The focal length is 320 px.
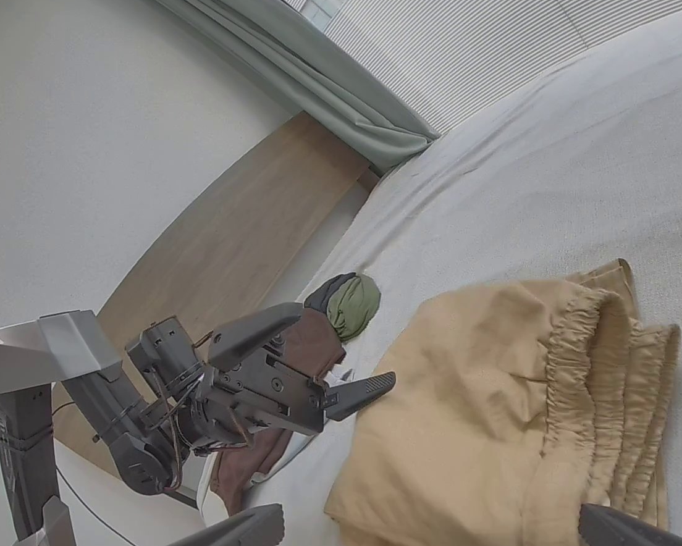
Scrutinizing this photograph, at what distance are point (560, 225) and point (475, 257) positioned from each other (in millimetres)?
112

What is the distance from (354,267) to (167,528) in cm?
91.0

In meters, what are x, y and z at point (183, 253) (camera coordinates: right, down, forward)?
(-0.508, -0.076, 1.041)

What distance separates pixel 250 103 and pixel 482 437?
158.3 cm

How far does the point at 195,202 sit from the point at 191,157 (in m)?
0.22

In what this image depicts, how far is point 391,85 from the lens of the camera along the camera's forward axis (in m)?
1.32

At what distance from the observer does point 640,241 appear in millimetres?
179

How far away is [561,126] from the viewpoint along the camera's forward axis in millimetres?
435

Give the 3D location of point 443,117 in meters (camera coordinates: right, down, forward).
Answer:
(0.394, -0.671, 1.286)

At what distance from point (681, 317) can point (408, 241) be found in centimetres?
50.4

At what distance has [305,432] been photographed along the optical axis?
241 mm

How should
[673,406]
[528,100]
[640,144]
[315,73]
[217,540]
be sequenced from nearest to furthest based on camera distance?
[217,540], [673,406], [640,144], [528,100], [315,73]

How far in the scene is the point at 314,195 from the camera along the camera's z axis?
52.43 inches

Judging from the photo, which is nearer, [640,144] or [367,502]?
[367,502]

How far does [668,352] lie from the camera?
0.10 meters

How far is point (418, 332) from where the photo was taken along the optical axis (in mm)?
268

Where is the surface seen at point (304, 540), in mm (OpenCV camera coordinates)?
(-56, 272, 269)

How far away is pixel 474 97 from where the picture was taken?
45.22 inches

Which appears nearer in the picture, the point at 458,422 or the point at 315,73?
the point at 458,422

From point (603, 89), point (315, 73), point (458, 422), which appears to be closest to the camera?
point (458, 422)

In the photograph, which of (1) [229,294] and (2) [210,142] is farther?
(2) [210,142]

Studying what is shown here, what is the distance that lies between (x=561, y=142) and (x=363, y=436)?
1.562 ft

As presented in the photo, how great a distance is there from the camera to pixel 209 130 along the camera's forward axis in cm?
127.3
